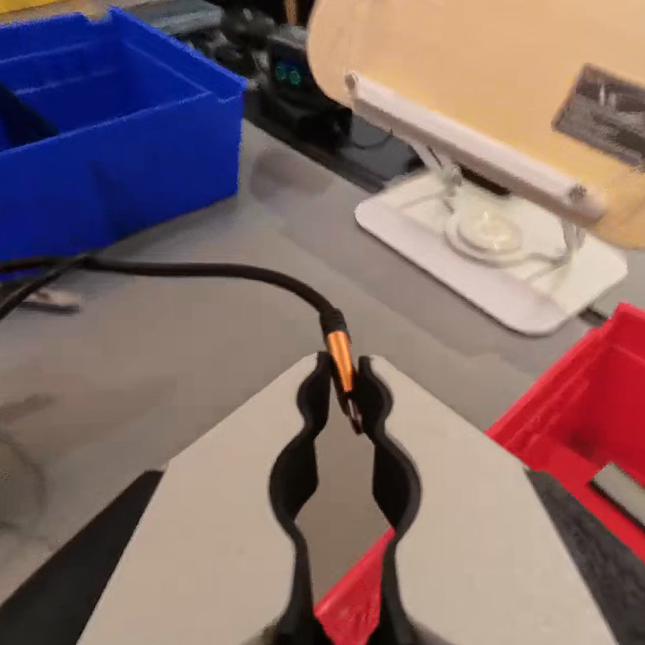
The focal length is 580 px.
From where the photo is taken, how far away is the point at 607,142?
377 millimetres

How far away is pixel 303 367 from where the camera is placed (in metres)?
0.125

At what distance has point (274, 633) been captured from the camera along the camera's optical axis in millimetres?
64

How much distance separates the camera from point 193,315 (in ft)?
1.530

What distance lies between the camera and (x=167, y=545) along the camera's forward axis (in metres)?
0.078

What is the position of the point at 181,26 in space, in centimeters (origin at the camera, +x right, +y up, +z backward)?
(-18.7, 38.3, -88.3)

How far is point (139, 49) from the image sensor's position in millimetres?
633

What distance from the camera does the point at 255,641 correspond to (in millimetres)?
63

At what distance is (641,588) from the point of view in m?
0.068

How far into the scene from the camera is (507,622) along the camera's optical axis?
0.210ft
